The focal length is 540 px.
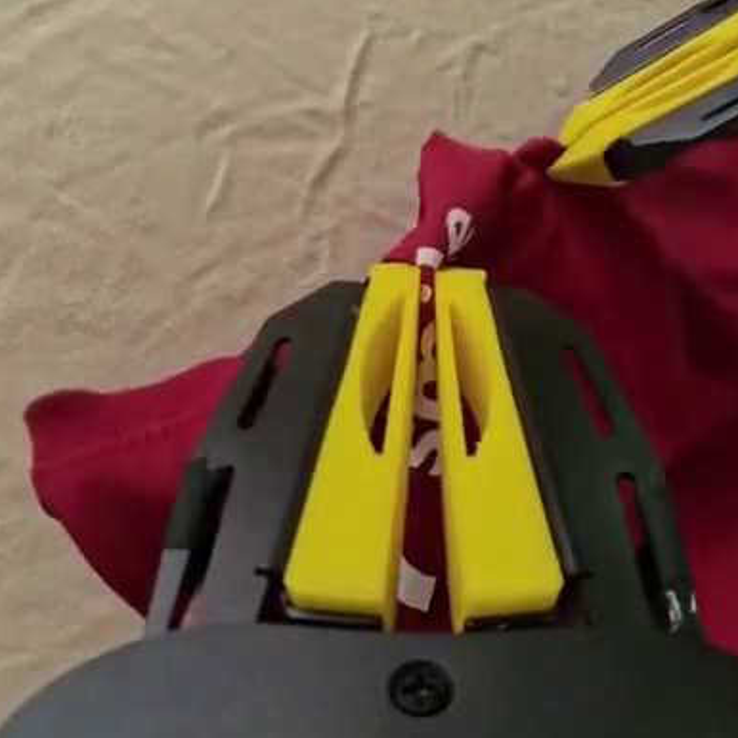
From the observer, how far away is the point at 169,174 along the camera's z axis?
0.213 m

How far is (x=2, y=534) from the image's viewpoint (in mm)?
187

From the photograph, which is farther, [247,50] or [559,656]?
[247,50]

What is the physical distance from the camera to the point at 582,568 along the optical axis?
0.220ft

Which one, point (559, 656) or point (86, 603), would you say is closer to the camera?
point (559, 656)

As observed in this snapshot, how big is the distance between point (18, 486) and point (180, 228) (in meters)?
0.125

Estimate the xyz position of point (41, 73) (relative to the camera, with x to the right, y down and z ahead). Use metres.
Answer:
(-0.152, -0.123, 0.192)

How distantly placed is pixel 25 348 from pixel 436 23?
26.6 cm

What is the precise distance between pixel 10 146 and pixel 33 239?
4.4 cm

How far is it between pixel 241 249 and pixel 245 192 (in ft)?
0.085

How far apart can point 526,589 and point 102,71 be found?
0.252m

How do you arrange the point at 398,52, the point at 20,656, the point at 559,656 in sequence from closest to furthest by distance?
the point at 559,656 < the point at 20,656 < the point at 398,52

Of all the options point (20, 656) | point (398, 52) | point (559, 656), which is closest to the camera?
point (559, 656)

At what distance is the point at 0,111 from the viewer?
187 millimetres

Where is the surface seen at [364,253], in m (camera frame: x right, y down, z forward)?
(-0.003, -0.052, 0.241)

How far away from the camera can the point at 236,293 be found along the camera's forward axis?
0.728 feet

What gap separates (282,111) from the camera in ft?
0.752

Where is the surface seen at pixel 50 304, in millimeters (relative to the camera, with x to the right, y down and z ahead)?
(-129, -21, 197)

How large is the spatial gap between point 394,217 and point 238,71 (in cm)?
10.3

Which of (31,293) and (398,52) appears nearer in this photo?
(31,293)

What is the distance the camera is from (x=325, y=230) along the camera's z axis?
23.5 centimetres

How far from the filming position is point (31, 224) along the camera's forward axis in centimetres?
19.3

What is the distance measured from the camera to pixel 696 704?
0.153ft
